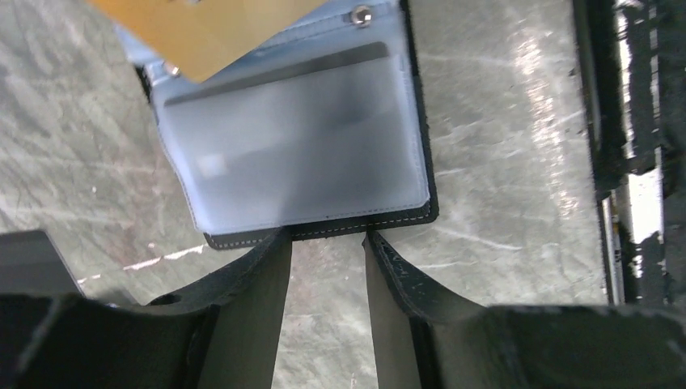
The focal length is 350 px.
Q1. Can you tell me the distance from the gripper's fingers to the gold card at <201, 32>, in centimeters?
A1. about 8.8 cm

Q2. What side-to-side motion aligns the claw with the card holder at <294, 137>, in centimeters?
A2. 1.1 cm to the left

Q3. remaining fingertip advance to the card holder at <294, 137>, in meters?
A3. about 0.015 m

